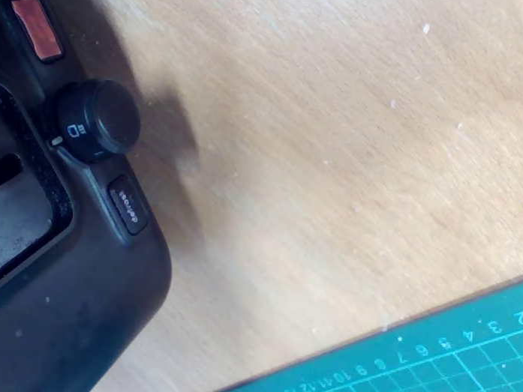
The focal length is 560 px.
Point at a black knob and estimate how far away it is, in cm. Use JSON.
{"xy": [99, 119], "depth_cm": 25.1}
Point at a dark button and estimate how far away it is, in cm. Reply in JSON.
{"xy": [125, 198], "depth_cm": 28.9}
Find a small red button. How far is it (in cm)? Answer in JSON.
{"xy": [29, 10], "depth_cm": 25.3}
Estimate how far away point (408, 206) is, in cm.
28.1
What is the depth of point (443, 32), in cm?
23.5
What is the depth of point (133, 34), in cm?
29.7
